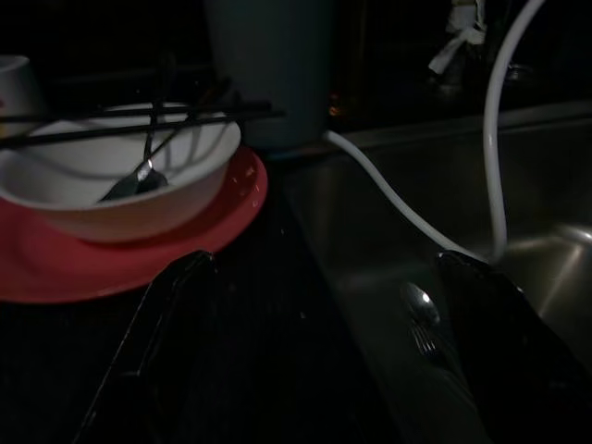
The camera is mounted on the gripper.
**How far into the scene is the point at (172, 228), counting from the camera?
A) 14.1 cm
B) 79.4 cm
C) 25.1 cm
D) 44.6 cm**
C) 25.1 cm

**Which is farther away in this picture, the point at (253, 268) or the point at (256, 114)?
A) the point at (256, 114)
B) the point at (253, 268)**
A) the point at (256, 114)

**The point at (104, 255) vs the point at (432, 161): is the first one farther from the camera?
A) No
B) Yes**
A) No

